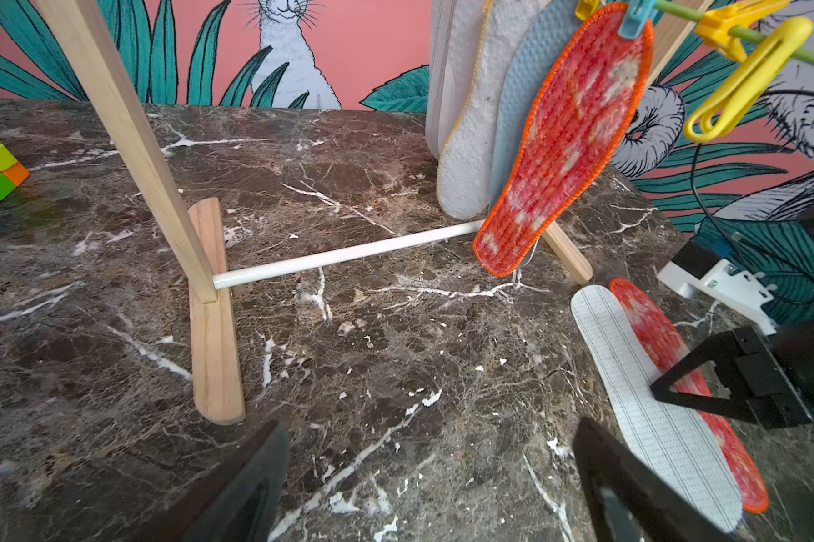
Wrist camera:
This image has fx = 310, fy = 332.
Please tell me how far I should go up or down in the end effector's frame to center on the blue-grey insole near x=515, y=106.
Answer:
8.0 cm up
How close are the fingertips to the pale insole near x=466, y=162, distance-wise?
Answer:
29.9 cm
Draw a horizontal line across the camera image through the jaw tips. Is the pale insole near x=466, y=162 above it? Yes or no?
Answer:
yes
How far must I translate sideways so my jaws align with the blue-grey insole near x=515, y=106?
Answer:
8.0 cm to the right
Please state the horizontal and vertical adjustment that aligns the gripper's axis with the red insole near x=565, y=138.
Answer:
11.2 cm to the right, 5.9 cm up
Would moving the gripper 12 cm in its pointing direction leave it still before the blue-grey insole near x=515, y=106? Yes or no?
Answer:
yes
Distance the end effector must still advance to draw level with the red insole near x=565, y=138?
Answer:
20.1 cm
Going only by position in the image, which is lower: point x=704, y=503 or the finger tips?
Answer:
point x=704, y=503
